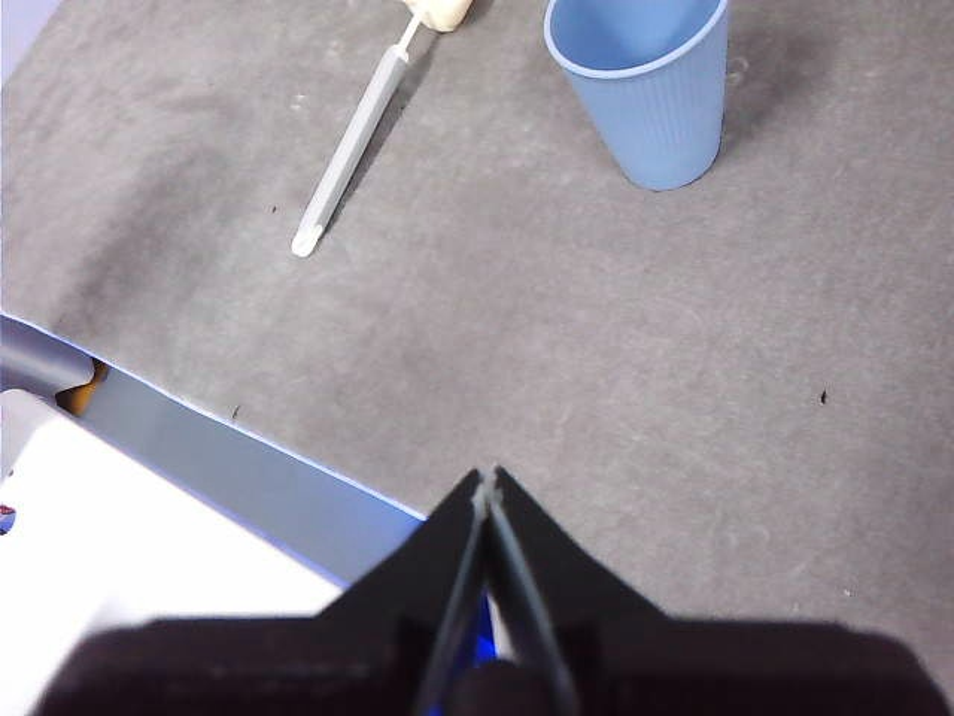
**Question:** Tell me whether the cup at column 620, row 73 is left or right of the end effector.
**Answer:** right

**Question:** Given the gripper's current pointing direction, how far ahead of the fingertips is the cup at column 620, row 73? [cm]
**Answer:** 19.7 centimetres

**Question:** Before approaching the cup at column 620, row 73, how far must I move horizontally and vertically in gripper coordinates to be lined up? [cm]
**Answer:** right by 5.7 centimetres; up by 8.1 centimetres

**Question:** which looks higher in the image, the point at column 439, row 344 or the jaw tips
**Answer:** the point at column 439, row 344

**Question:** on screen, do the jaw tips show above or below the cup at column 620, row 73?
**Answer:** below

